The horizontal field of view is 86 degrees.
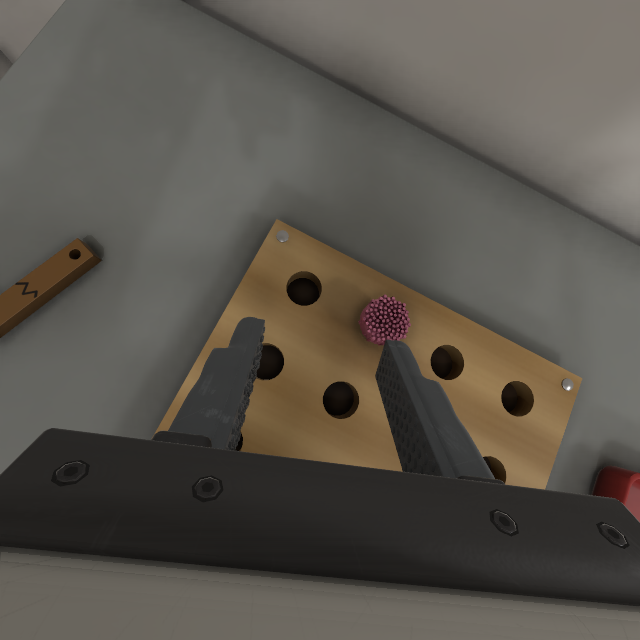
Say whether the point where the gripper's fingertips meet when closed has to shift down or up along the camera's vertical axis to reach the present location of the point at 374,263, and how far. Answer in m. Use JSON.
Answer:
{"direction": "up", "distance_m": 0.054}

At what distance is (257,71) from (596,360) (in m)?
0.341

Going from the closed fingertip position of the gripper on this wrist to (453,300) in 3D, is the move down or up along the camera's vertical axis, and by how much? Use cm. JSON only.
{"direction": "up", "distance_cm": 2.7}

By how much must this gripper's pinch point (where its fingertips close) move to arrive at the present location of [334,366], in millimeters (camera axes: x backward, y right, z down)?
(-61, 8, 16)

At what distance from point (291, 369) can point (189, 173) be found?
160 mm

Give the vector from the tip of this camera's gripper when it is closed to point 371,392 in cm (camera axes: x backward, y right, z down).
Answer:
(-6.1, 3.1, 3.2)

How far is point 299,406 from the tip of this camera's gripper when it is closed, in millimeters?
69

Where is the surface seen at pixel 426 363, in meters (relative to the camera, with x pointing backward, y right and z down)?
(-0.220, 0.068, 0.028)

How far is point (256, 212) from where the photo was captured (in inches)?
9.76

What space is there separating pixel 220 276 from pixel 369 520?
208mm

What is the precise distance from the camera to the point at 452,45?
21.4 cm

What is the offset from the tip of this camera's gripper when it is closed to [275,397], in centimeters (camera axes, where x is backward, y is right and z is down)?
(-5.4, -2.8, 3.4)

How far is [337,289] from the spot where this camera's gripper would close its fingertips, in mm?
77

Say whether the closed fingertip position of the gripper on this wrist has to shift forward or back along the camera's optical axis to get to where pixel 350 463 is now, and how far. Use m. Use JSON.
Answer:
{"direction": "forward", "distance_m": 0.053}

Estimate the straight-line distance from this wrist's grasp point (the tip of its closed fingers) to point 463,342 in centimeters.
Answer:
11.8

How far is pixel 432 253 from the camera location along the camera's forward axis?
0.845 ft

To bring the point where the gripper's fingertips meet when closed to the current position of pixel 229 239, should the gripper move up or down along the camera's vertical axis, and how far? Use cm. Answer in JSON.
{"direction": "up", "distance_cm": 7.0}

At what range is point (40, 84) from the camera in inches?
9.64

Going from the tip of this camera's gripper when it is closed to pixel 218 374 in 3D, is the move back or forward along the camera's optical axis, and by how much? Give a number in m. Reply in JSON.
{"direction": "back", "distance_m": 0.049}

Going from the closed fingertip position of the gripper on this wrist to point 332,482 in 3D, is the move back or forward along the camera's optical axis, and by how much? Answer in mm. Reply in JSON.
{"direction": "back", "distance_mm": 92}
